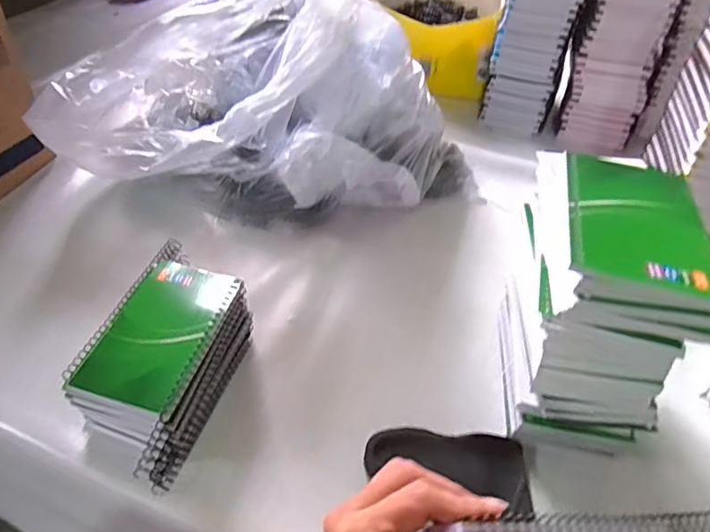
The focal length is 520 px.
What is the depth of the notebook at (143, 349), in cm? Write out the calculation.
Opposite edges: (192, 266), (114, 404)
Actual size ≈ 12.6 cm
Size in the image = √((192 − 114)² + (404 − 266)²) = 159 px
Depth = focal length × actual size / size in the image = 520 × 12.6 / 159 = 41.2 cm
